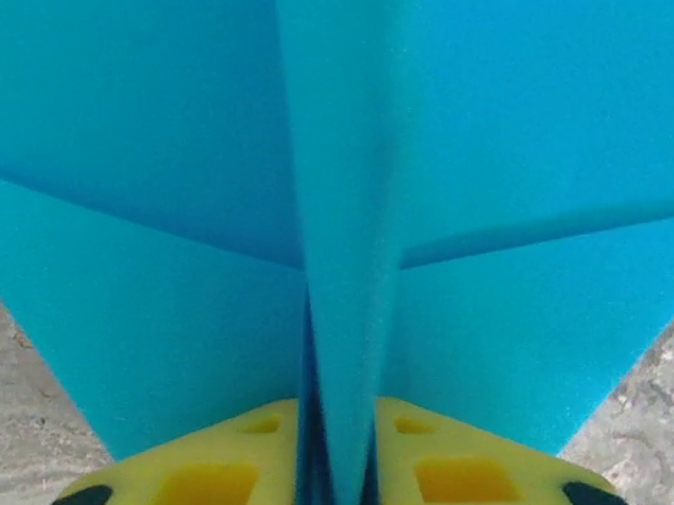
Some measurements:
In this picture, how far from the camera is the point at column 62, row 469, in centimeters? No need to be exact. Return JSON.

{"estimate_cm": 10}

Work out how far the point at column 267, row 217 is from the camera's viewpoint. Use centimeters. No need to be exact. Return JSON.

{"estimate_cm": 8}

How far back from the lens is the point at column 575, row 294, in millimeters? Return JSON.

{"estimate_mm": 82}

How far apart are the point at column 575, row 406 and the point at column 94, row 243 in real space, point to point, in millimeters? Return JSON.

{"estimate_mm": 75}

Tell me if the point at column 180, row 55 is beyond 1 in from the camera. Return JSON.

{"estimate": true}

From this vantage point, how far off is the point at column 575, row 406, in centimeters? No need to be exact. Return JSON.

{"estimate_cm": 9}

